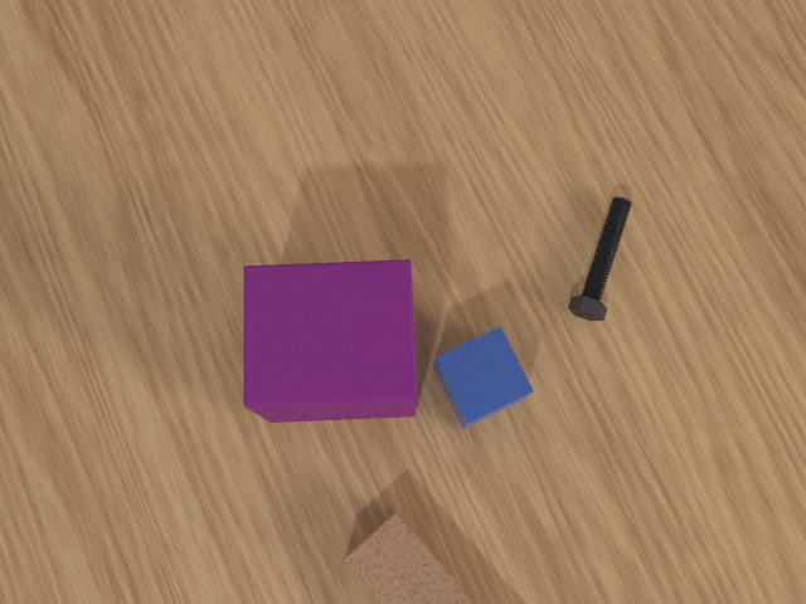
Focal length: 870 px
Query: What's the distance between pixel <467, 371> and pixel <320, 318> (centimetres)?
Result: 7.6
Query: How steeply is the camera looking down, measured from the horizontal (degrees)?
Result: 77
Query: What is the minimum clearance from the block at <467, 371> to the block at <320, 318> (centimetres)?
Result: 1.0
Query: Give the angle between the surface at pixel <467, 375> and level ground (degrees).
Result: 0
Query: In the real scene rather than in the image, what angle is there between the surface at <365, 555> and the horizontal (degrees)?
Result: 0
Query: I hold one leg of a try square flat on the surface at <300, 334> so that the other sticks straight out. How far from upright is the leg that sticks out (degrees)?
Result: 0
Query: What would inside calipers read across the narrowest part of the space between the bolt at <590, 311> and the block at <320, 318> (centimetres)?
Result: 7.5
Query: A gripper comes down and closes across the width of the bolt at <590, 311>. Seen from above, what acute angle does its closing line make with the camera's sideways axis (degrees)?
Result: 20
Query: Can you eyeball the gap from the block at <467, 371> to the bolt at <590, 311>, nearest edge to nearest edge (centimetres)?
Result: 3.8
